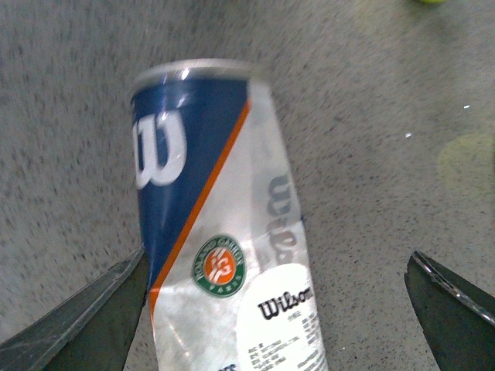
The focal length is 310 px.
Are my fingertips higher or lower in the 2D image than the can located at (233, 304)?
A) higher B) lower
A)
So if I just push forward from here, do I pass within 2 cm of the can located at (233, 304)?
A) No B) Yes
A)
